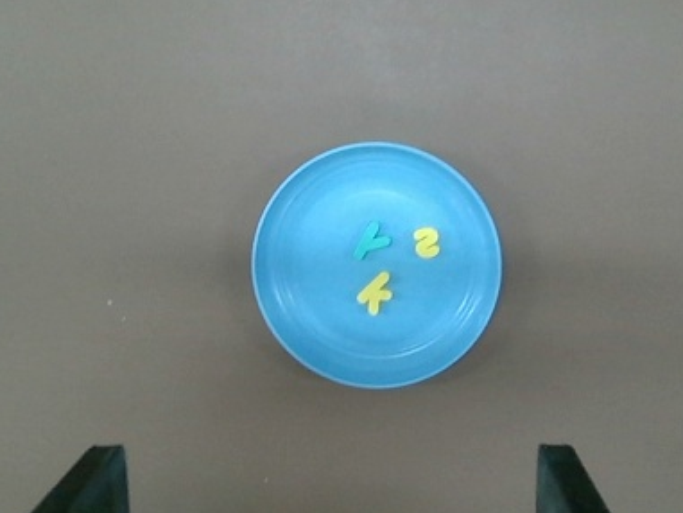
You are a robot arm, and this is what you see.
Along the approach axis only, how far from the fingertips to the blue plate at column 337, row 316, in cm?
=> Moving straight along its axis, the tool tip reaches the level of the blue plate at column 337, row 316 after 40.0 centimeters.
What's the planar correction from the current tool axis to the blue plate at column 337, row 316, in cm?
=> To line the gripper up with the blue plate at column 337, row 316 in its own frame, it should move 2.4 centimeters to the left and 7.0 centimeters down.
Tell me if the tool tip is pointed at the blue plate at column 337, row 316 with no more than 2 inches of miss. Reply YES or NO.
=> NO
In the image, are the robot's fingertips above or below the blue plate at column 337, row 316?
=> The robot's fingertips appear below the blue plate at column 337, row 316 in the image.
